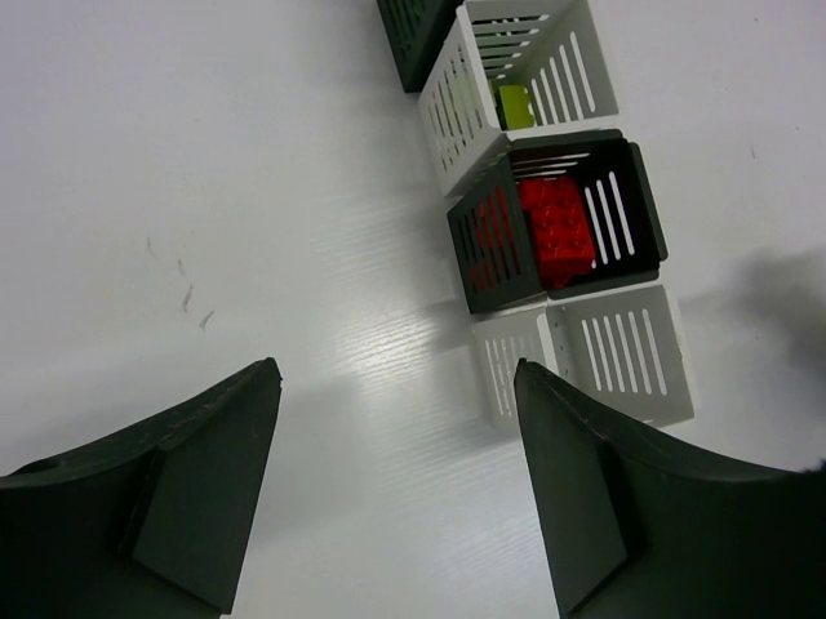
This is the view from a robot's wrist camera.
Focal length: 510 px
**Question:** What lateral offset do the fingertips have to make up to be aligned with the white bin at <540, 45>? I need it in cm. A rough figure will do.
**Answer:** 9 cm right

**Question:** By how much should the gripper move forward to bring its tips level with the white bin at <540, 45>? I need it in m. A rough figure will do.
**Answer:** 0.26 m

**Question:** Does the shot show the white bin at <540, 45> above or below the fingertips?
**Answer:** above

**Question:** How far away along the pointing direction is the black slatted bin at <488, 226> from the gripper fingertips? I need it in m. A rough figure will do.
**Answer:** 0.15 m

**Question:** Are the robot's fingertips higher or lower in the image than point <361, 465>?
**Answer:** higher

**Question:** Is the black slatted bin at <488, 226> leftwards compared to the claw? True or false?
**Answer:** false

